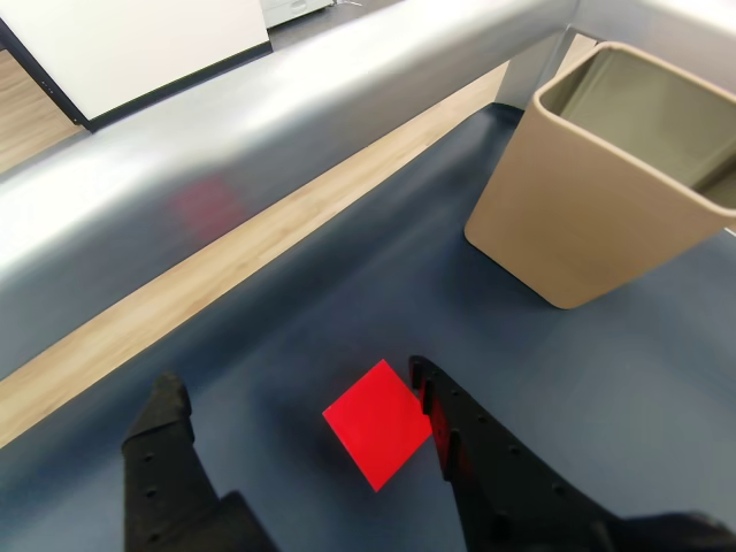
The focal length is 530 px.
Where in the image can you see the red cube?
(377,422)

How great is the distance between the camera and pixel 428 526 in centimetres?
18.1

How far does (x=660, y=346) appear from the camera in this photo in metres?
0.23

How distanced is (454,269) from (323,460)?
0.12 meters

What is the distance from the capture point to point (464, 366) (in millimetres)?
228

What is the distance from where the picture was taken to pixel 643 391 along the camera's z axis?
0.22m

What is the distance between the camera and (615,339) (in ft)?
0.77

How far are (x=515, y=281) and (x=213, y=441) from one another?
16.4 centimetres

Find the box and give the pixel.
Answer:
(576, 219)

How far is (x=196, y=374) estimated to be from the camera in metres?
0.22

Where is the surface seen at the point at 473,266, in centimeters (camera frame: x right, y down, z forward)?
(5.9, 0.3, 26.3)

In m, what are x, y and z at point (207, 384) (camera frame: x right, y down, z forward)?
(-0.066, 0.055, 0.220)

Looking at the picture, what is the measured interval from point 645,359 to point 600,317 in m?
0.03

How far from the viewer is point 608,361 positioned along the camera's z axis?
22.7 centimetres

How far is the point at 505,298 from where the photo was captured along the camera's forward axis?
0.25m
